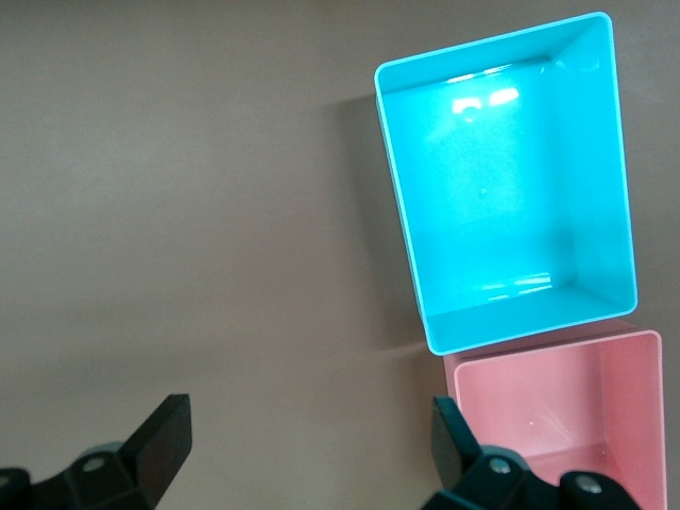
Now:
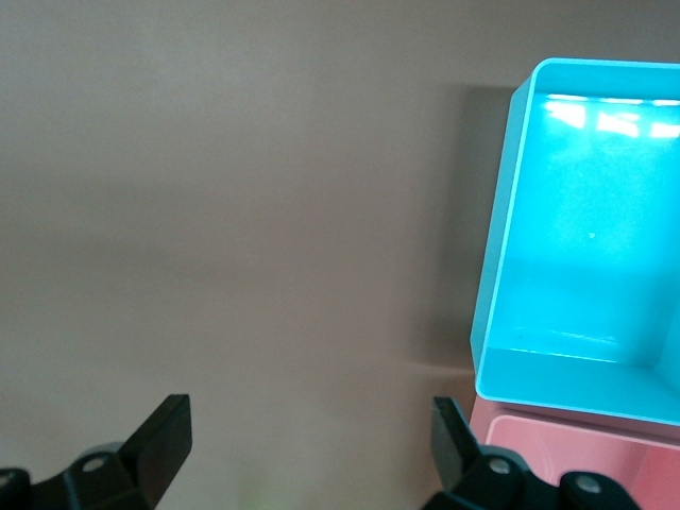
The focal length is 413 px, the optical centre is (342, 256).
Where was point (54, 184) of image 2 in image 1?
[5, 302]
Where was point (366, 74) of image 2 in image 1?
[251, 121]
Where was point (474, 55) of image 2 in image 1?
[334, 78]
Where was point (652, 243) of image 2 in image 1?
[533, 181]
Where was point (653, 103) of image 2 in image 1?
[484, 73]
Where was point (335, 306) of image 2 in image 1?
[294, 325]
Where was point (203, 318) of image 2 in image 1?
[181, 377]
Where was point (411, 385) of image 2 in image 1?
[386, 372]
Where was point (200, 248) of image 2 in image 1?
[158, 314]
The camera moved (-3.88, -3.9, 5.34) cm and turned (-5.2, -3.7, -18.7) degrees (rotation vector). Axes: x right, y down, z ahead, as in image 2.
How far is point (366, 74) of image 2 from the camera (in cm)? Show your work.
In image 1: (251, 121)
Lens distortion: small
Without the rotation = (251, 121) rotated by (5.2, 3.7, 18.7) degrees = (331, 61)
Disparity in x = 331 - 366 = -35 px
Pixels from centre = 331 - 342 = -11 px
Depth = (focal length * move right - pixels from centre * move ahead) / disparity = (413 * (-3.88) - (-11) * 5.34) / (-35) = (-1602.44 - (-58.74)) / (-35) = -1543.7 / (-35) = 44.1 cm
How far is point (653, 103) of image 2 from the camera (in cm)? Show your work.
In image 1: (484, 73)
Lens distortion: small
Without the rotation = (484, 73) rotated by (5.2, 3.7, 18.7) degrees = (583, 85)
Disparity in x = 583 - 653 = -70 px
Pixels from centre = 583 - 342 = 241 px
Depth = (focal length * move right - pixels from centre * move ahead) / disparity = (413 * (-3.88) - 241 * 5.34) / (-70) = (-1602.44 - 1286.94) / (-70) = -2889.38 / (-70) = 41.3 cm
